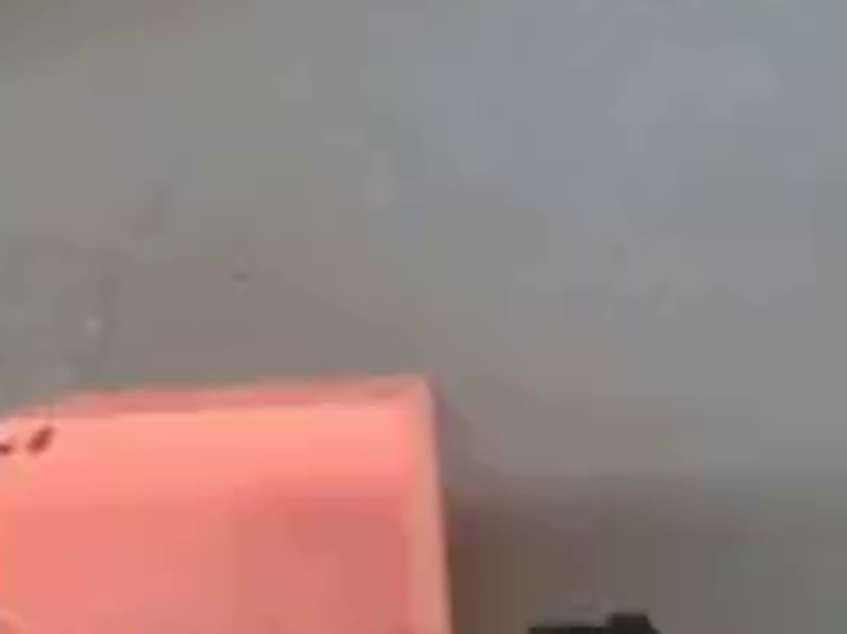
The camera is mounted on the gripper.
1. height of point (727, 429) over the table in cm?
about 0 centimetres
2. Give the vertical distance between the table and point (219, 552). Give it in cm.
about 7 centimetres
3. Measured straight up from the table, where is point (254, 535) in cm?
about 7 centimetres
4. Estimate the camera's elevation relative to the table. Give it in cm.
about 23 centimetres
